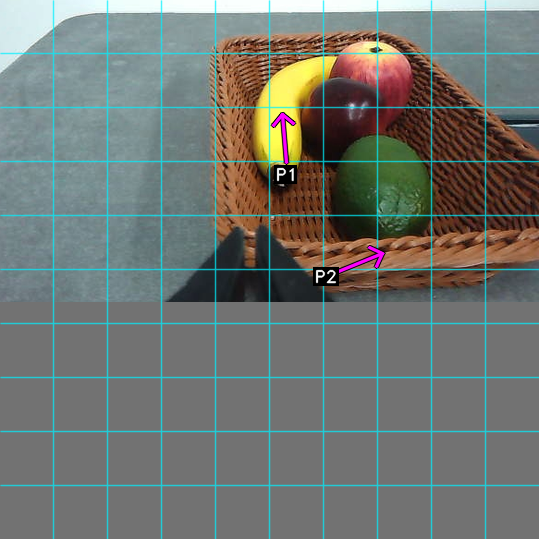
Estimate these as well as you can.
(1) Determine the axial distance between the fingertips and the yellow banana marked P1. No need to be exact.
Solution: 197 millimeters
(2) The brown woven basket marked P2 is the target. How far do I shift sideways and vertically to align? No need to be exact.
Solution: Right: 58 millimeters, down: 44 millimeters
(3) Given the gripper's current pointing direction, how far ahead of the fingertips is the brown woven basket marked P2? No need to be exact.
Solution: 54 millimeters
